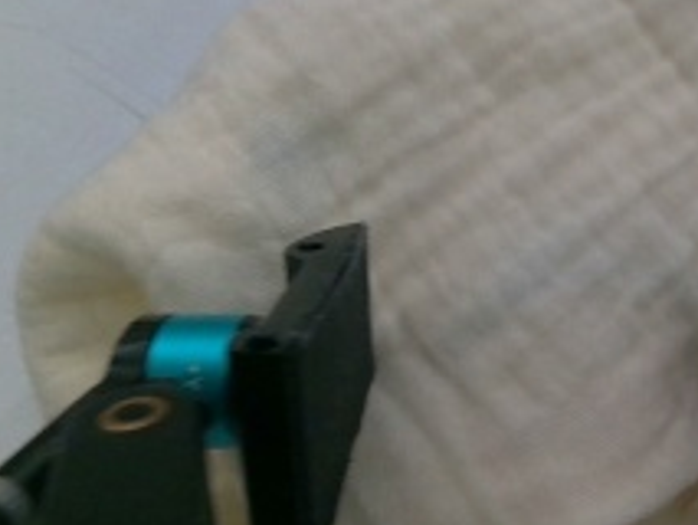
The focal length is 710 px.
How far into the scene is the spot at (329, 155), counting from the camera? Approx. 11.6 centimetres.
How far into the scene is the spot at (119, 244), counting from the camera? Approx. 11.5 centimetres.
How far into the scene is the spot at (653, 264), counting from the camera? Approx. 9.5 centimetres.
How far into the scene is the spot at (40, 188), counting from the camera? Approx. 16.9 centimetres.
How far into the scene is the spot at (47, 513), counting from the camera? Approx. 6.0 centimetres.
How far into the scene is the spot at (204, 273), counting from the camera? Approx. 11.5 centimetres.
